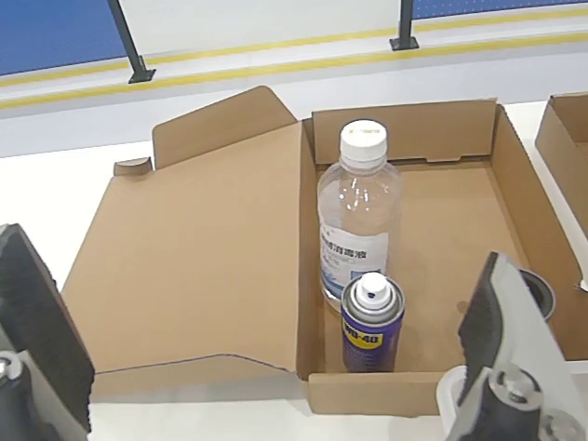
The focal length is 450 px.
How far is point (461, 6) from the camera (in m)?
2.251
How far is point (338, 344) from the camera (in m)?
0.391
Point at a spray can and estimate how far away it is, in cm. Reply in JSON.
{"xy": [373, 301], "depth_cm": 29.6}
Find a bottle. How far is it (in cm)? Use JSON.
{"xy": [361, 189], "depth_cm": 30.4}
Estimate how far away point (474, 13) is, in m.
2.281
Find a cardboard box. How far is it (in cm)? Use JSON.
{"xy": [195, 281], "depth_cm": 41.3}
